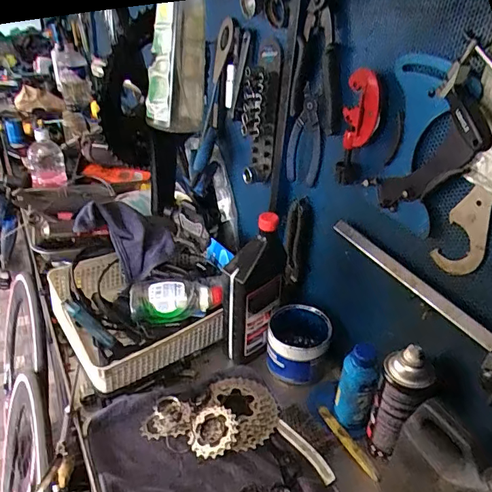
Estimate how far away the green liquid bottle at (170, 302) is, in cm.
78.2
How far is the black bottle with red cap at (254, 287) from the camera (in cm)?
73.8
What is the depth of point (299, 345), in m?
0.72
